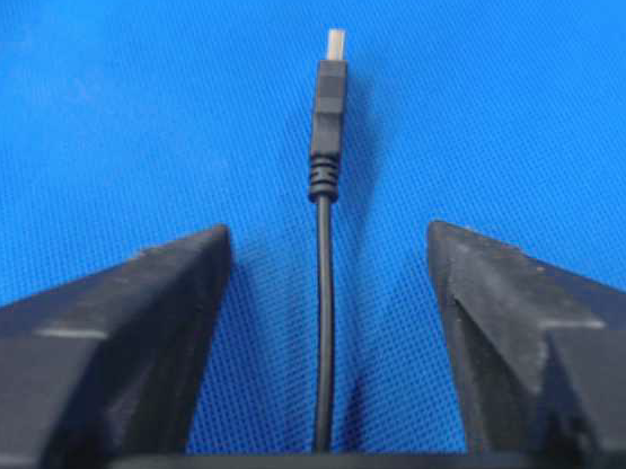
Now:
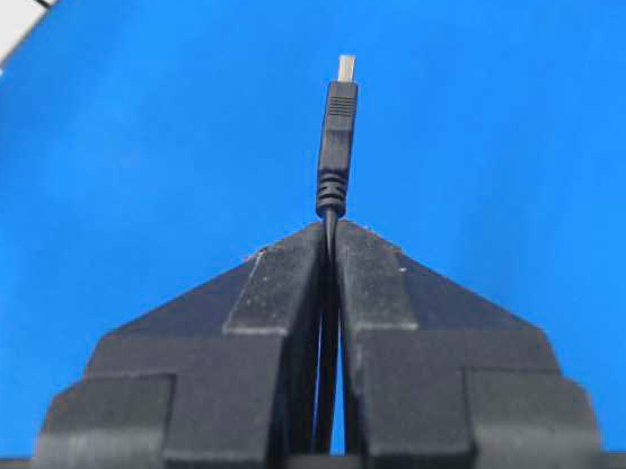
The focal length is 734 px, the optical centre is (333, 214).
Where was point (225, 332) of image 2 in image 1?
on the gripper
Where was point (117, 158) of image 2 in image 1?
[72, 79]
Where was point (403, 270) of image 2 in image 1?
on the gripper
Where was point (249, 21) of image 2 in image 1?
out of view
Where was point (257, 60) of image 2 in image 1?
out of view
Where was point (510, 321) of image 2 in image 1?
on the gripper
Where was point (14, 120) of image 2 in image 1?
out of view
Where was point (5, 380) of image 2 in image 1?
out of view
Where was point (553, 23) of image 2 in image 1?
out of view
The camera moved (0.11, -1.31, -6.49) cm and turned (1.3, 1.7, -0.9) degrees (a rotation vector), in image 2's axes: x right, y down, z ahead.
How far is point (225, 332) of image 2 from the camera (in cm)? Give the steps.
Match in image 1: it moves with the camera, so can't triangulate
Depth ~ 9.6 cm
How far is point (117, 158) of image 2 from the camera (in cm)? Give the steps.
Match in image 1: (72, 79)
Lens distortion: small
Without the rotation = (72, 79) rotated by (-1.3, -1.7, 0.9) degrees = (50, 90)
Parallax in y = 90 - 158 = -68 px
Pixels from centre = 90 - 214 = -124 px
Depth = (focal length * move down - pixels from centre * move ahead) / parallax = (734 * (-1.31) - (-124) * (-6.49)) / (-68) = (-961.54 - 804.76) / (-68) = -1766.3 / (-68) = 26.0 cm
